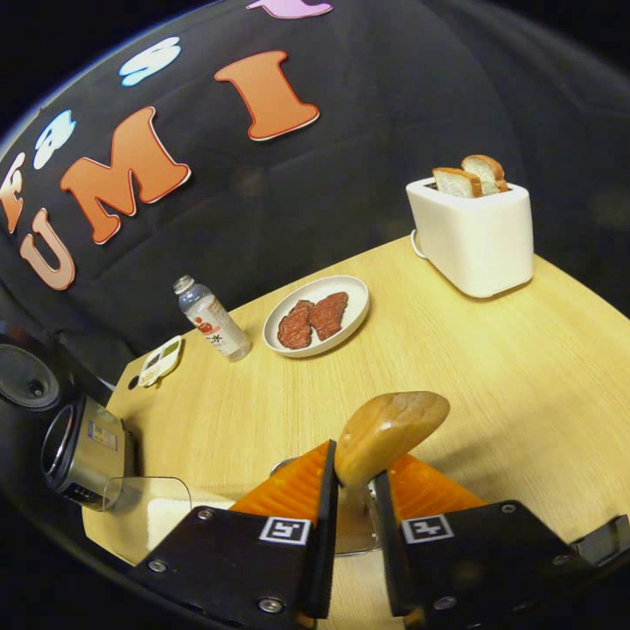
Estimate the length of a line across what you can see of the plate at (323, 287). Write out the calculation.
Real size ≈ 22.4 cm
Opposite edges: (265, 343), (369, 291)
Apparent size = √((369 − 265)² + (343 − 291)²) = 116 px
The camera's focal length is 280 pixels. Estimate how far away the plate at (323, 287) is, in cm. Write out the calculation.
Distance from the camera = focal length × real size / apparent size = 280 × 22.4 / 116 = 54.1 cm
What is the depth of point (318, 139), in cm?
51.8
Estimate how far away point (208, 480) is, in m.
0.314
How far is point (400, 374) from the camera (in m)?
0.364
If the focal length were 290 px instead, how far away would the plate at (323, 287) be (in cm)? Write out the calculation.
Distance from the camera = focal length × real size / apparent size = 290 × 22.4 / 116 = 56.0 cm
